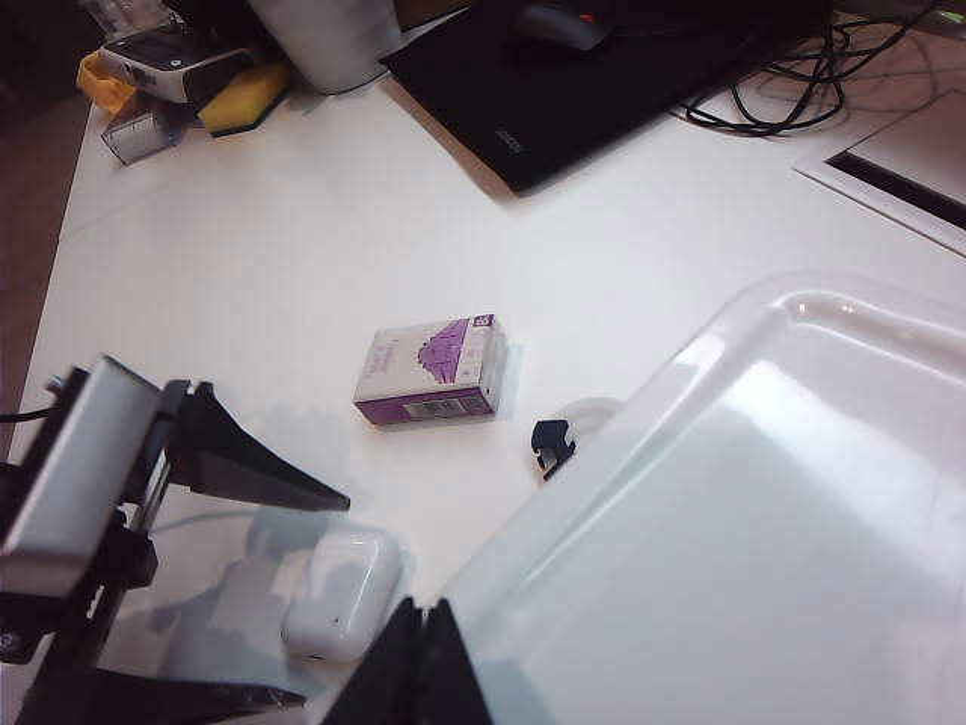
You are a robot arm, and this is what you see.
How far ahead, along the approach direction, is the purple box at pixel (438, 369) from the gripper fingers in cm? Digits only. 23.7
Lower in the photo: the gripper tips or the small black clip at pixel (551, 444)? the gripper tips
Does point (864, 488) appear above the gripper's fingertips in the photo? yes
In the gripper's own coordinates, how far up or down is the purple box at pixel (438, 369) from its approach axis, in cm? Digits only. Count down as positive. 10.7
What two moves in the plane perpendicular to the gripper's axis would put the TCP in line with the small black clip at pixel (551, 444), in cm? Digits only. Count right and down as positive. (3.2, 11.4)
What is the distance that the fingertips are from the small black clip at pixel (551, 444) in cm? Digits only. 21.9
